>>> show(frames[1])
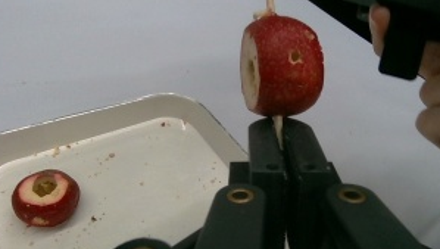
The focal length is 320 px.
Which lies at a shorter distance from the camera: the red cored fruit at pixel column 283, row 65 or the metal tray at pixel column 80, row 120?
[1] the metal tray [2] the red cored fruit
2
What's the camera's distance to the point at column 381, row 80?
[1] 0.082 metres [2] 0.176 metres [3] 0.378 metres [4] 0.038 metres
3
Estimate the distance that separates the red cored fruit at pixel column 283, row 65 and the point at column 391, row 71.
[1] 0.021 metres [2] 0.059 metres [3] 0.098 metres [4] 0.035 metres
3
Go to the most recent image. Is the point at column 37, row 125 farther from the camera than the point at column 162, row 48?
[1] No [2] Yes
1
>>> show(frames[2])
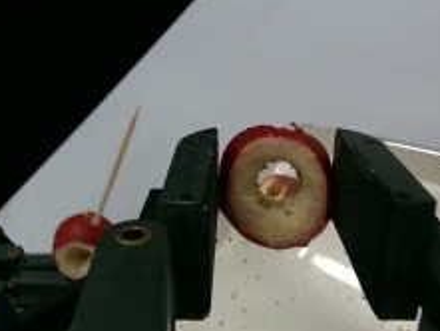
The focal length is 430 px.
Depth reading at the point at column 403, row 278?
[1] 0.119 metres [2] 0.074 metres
2
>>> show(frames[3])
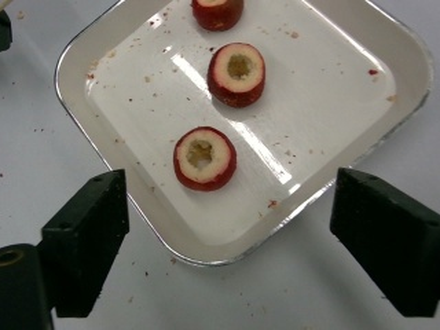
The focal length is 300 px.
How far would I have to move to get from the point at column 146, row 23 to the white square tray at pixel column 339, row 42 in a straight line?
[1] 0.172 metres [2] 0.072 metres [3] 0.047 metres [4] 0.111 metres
4
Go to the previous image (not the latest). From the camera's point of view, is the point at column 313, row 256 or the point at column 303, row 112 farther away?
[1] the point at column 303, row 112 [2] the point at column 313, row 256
1
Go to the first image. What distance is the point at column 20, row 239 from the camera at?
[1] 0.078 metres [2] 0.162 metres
2
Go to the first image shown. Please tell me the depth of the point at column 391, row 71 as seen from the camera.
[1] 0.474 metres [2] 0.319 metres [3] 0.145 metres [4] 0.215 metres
3
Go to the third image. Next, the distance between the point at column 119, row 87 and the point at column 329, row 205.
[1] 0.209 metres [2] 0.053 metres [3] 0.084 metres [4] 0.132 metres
4
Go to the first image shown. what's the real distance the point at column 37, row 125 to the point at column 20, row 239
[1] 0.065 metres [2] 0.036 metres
1
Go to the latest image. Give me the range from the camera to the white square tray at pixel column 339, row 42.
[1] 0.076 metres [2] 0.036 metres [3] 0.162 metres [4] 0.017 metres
3
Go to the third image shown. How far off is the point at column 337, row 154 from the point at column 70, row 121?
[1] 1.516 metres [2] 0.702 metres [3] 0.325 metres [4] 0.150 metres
4
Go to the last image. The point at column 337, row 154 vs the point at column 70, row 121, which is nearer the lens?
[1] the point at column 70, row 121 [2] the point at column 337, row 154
2
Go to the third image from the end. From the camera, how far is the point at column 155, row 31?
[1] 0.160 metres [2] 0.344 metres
2
